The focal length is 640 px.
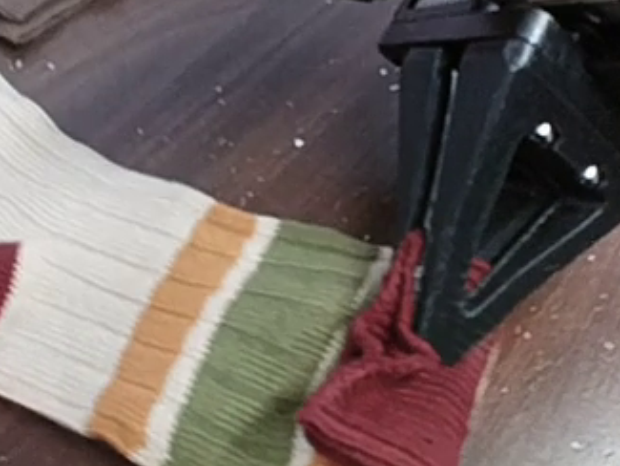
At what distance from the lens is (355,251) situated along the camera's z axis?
0.623 ft

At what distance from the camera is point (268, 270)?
0.603ft

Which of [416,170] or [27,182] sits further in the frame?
[27,182]

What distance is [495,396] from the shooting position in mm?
172

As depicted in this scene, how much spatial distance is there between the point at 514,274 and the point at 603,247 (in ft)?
0.223

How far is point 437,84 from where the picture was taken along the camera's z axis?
6.34 inches

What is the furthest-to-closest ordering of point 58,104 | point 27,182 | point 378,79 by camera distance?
point 378,79, point 58,104, point 27,182

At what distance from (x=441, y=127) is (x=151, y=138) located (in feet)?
0.360

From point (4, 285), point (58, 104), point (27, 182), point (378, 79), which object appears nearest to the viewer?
point (4, 285)

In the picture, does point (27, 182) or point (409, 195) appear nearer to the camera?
point (409, 195)

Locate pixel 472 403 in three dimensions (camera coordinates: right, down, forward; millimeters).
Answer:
(41, 44, 156)

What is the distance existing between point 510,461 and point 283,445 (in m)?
0.062

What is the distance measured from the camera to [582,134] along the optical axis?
0.474 ft

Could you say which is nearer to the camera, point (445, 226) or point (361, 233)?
point (445, 226)

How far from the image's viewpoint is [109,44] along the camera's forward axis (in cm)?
25.3

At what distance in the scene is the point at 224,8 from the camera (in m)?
0.273

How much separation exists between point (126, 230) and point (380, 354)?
3.35 inches

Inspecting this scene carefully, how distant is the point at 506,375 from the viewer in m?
0.176

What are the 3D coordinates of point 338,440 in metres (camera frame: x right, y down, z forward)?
(0.006, 0.043, 0.129)

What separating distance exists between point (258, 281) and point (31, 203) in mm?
77

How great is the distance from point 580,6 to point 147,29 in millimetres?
188

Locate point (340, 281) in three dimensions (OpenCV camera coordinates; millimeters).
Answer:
(9, 14, 182)

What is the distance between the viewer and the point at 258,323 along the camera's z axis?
173 mm
